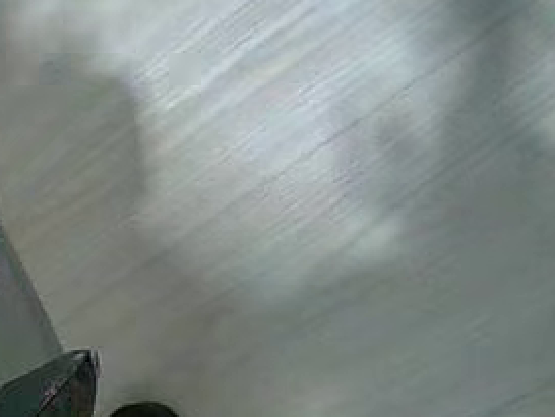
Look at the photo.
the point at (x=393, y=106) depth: 54.3 cm
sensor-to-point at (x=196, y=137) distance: 57.9 cm
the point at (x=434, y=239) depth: 52.4 cm
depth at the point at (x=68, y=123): 61.3 cm
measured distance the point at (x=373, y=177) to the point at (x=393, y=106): 4.8 cm
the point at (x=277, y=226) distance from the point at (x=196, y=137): 8.7 cm
